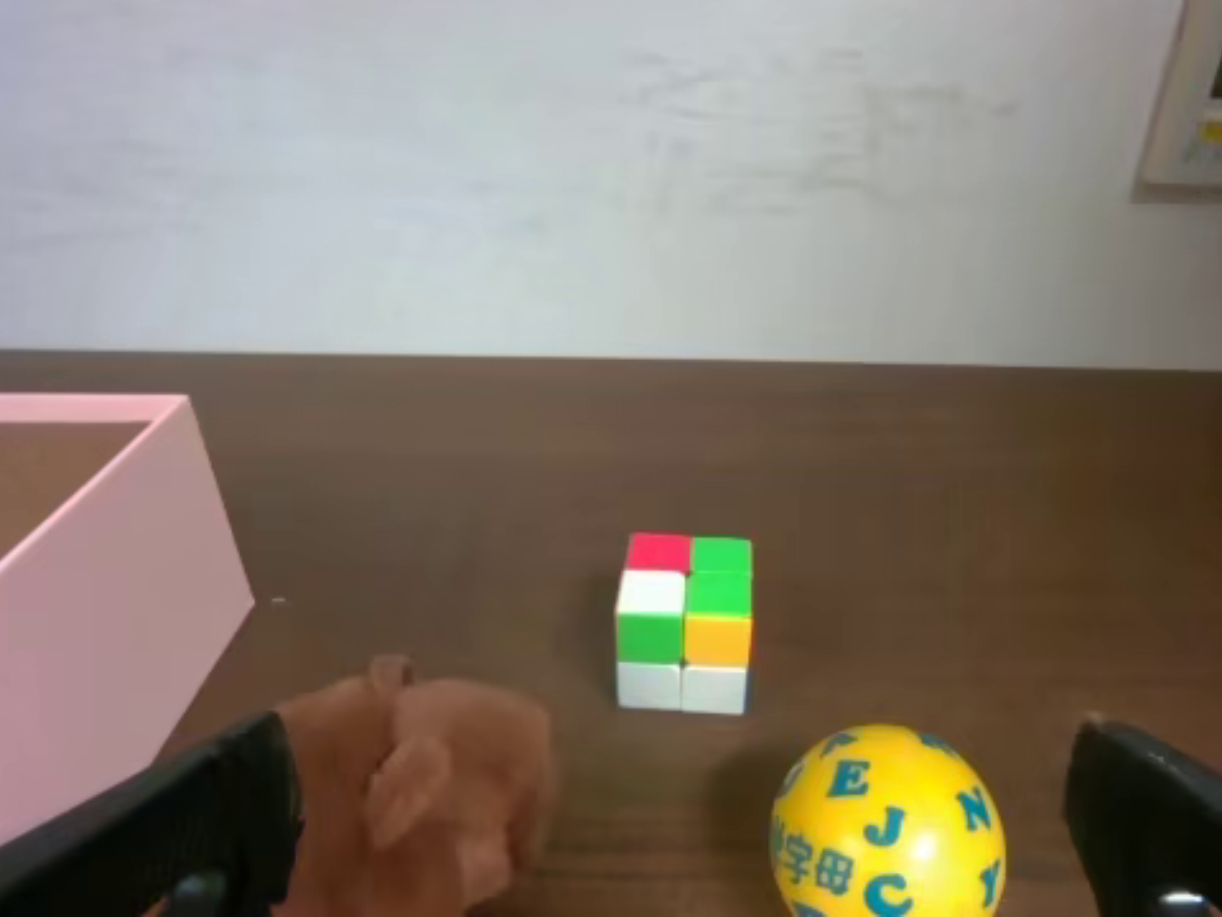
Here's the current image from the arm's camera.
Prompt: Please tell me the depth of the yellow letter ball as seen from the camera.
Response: ~0.210 m

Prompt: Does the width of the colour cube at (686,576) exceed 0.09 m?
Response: No

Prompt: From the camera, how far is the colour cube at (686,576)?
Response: ~0.311 m

